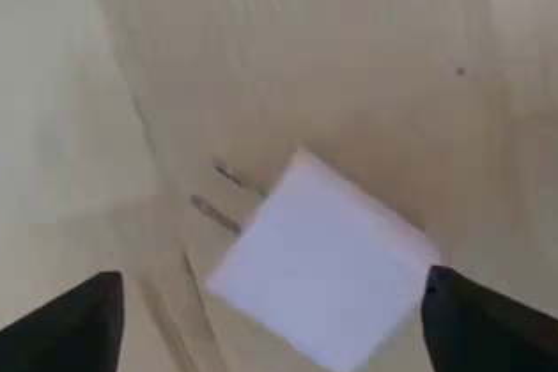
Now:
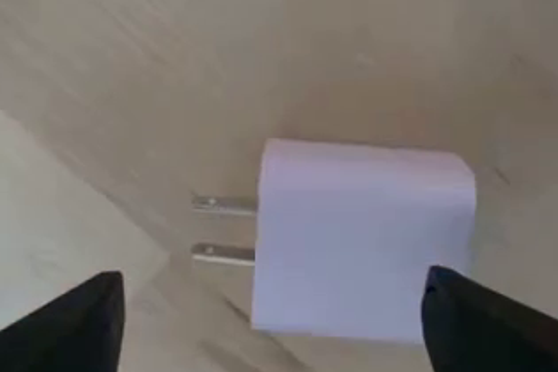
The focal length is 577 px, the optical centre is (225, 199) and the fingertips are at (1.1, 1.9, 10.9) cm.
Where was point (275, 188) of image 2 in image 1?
[288, 195]
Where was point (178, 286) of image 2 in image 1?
[152, 219]
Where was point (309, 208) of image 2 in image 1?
[314, 219]
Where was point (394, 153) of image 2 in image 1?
[389, 214]
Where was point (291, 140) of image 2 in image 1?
[316, 158]
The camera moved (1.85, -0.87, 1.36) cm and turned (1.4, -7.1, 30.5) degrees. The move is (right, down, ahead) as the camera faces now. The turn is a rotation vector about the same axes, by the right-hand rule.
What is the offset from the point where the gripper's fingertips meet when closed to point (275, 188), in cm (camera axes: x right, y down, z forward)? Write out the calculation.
Match in image 1: (288, 195)
Lens distortion: small
Corrected for the turn = (288, 195) rotated by (-1.4, 7.1, -30.5) degrees = (351, 158)
Parallax in x = 351 - 275 = 76 px
Pixels from centre = 351 - 225 = 126 px
Depth = (focal length * move right - pixels from centre * move ahead) / parallax = (577 * 1.85 - 126 * 1.36) / 76 = (1067.45 - 171.36) / 76 = 896.09 / 76 = 11.8 cm
Right of the camera = (x - centre x) * depth / focal length = (275 - 225) * 11.8 / 577 = 1.0 cm
Down from the camera = (y - centre y) * depth / focal length = (188 - 199) * 11.8 / 577 = -0.2 cm
From the fingertips = (right, down, depth) - fingertips = (1.0, -0.2, 11.8) - (1.1, 1.9, 10.9) = (-0.1, -2.1, 0.9) cm
Between the fingers? no
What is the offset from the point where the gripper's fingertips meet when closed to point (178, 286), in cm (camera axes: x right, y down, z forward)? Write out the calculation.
Match in image 1: (152, 219)
Lens distortion: small
Corrected for the turn = (152, 219) rotated by (-1.4, 7.1, -30.5) degrees = (244, 248)
Parallax in x = 244 - 178 = 66 px
Pixels from centre = 244 - 225 = 19 px
Depth = (focal length * move right - pixels from centre * move ahead) / parallax = (577 * 1.85 - 19 * 1.36) / 66 = (1067.45 - 25.84) / 66 = 1041.61 / 66 = 15.8 cm
Right of the camera = (x - centre x) * depth / focal length = (178 - 225) * 15.8 / 577 = -1.3 cm
Down from the camera = (y - centre y) * depth / focal length = (286 - 199) * 15.8 / 577 = 2.4 cm
From the fingertips = (right, down, depth) - fingertips = (-1.3, 2.4, 15.8) - (1.1, 1.9, 10.9) = (-2.4, 0.5, 4.9) cm
Between the fingers? no
